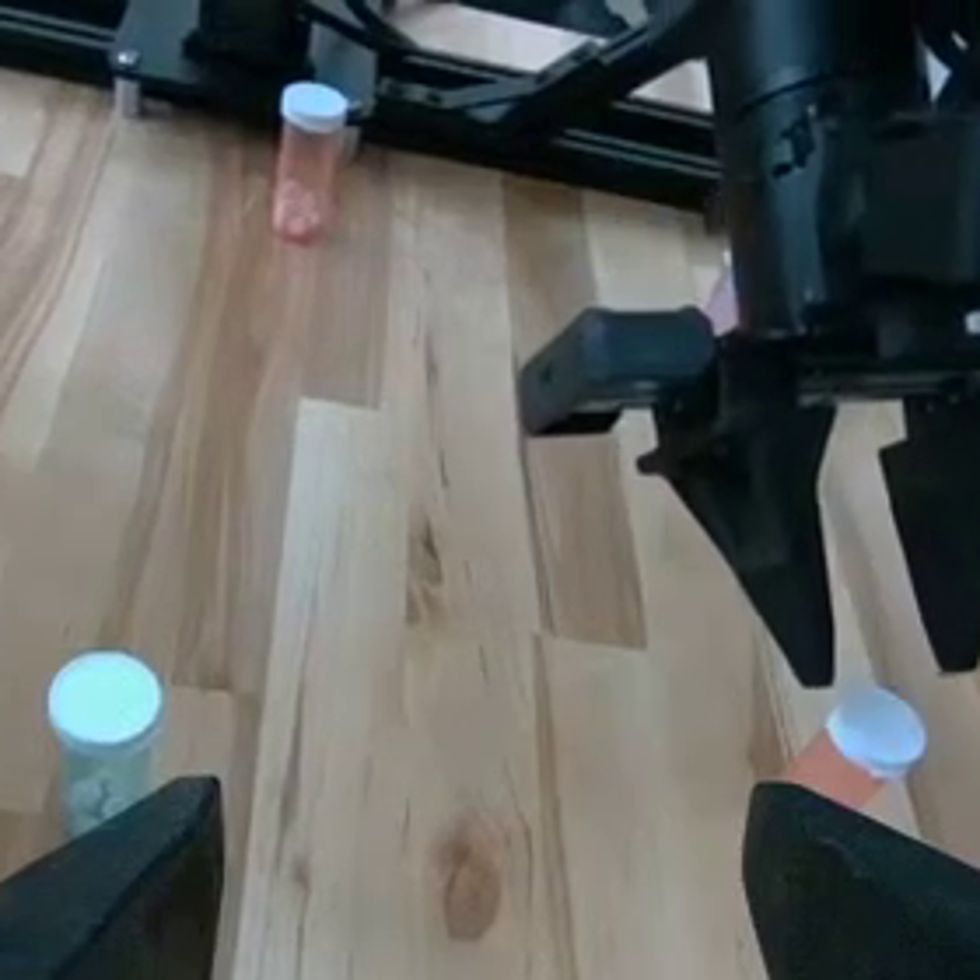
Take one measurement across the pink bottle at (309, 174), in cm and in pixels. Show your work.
Actual size: about 6.4 cm
Endpoints: (304, 243), (316, 86)
Apparent size = sqrt((316 - 304)^2 + (243 - 86)^2) = 157 px
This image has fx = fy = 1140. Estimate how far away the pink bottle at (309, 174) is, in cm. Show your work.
Depth = focal length * actual size / apparent size = 1140 * 6.4 / 157 = 46.5 cm
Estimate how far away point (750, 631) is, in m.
0.416
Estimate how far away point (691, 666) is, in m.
0.400
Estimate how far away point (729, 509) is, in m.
0.310
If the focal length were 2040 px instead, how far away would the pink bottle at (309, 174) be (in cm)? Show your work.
Depth = focal length * actual size / apparent size = 2040 * 6.4 / 157 = 83.2 cm
